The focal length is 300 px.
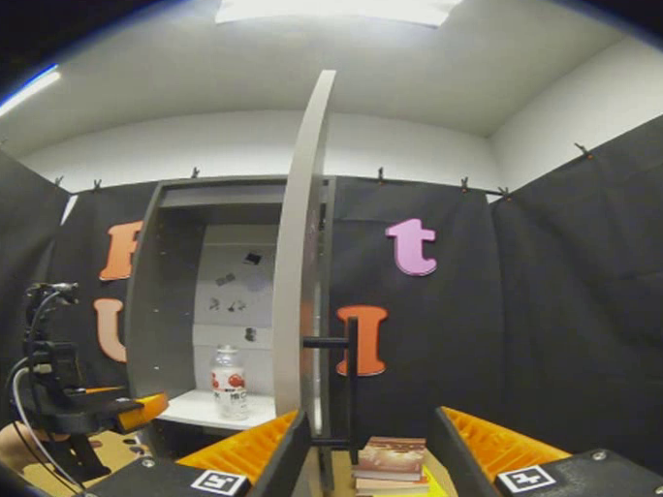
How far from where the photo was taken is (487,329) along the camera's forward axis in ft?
3.073

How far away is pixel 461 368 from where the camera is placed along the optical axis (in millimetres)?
888

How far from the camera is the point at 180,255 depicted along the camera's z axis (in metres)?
0.733

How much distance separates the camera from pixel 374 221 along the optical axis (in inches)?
42.23

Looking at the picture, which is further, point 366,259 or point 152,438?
point 366,259

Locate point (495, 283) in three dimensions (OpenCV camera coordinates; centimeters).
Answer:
(62.9, 12.6, 99.9)

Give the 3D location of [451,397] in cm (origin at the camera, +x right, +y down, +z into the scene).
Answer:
(42.3, 58.7, 85.1)

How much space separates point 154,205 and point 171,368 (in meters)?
0.459

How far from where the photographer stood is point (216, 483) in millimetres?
54

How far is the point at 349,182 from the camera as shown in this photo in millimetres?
1132

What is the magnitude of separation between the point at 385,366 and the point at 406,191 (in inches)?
29.88

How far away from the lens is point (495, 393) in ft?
2.786

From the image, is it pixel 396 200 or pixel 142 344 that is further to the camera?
pixel 396 200

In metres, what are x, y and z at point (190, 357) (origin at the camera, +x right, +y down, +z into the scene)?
(-0.428, 0.332, 0.729)

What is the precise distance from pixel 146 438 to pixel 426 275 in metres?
1.030

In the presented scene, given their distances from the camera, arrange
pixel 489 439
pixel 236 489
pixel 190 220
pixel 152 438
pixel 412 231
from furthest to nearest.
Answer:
pixel 412 231 > pixel 190 220 > pixel 152 438 > pixel 489 439 > pixel 236 489

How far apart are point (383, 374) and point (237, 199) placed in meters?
0.764

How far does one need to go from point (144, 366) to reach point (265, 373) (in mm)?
371

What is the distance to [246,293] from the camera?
0.835 meters

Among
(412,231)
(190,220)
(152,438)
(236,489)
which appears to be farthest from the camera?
(412,231)

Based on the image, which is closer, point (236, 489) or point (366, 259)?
point (236, 489)

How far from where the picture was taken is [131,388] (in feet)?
1.382

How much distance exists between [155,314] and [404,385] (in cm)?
82.2
